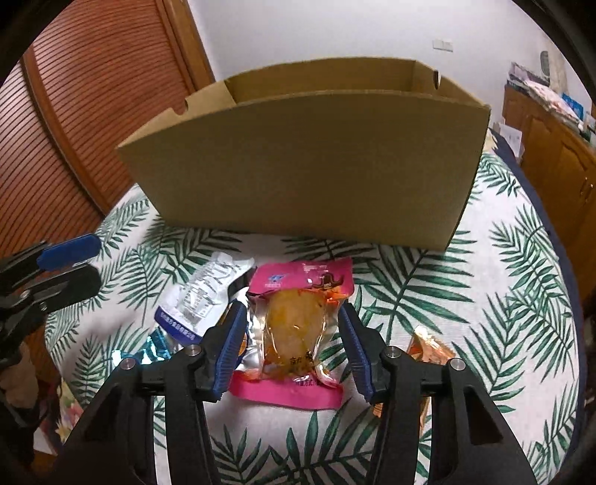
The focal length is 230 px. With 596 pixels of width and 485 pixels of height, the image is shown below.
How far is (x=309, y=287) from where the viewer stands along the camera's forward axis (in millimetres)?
156

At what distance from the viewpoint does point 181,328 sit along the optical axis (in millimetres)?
146

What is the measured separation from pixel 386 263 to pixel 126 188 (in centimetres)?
90.5

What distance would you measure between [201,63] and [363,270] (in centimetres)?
224.4

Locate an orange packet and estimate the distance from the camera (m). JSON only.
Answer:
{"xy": [428, 351], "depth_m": 0.107}

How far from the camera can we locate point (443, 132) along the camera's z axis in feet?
0.293

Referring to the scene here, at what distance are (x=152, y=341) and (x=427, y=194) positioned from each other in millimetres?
223

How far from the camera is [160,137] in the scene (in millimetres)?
143

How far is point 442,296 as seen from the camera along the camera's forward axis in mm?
139

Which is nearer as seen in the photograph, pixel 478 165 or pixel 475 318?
pixel 478 165

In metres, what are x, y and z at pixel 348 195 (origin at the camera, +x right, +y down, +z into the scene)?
(0.038, -0.034, 0.148)

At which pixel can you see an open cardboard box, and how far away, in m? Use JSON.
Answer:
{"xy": [306, 164], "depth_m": 0.136}

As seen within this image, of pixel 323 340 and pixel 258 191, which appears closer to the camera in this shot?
pixel 323 340

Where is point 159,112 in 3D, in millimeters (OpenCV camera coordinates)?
(-574, -584, 751)

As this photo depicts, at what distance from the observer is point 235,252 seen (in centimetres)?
20.9

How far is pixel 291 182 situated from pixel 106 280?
0.270 m

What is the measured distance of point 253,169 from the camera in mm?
151

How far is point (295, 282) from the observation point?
164mm

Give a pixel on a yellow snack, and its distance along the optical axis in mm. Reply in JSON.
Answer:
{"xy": [294, 332], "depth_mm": 118}

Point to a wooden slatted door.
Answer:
(71, 123)
